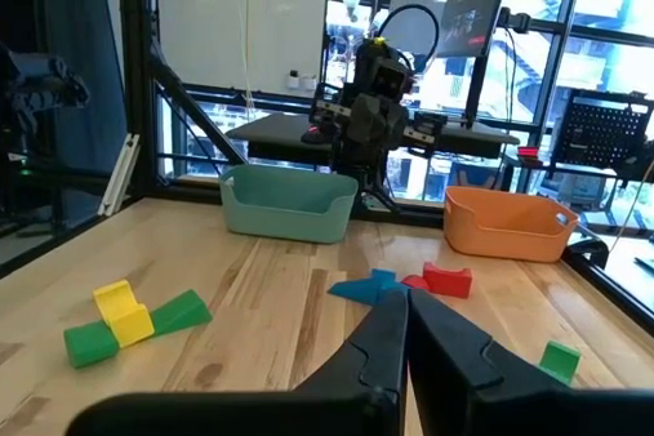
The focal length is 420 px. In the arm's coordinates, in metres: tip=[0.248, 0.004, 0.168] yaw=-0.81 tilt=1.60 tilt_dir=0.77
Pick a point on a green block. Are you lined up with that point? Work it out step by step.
Green block: pixel (92, 343)
Spot straight below the gripper: below the picture
Offset right in the picture ≈ -0.210 m
Offset up in the picture ≈ 0.182 m
Picture right, in the arm's axes = (cos(yaw), sin(yaw)) = (cos(-0.81), sin(-0.81)) = (0.689, -0.724)
Picture up, in the arm's axes = (-sin(yaw), cos(yaw)) = (0.724, 0.689)
Move = offset right * picture right + offset up * picture up = -0.210 * (0.689, -0.724) + 0.182 * (0.724, 0.689) = (-0.013, 0.277) m
Goal = tip + move = (0.248, 0.004) + (-0.013, 0.277) = (0.235, 0.281) m
Length of the move = sqrt((-0.013)^2 + 0.277^2) = 0.277 m
Lined up (within 0.02 m)? 0.277 >= 0.02, so no
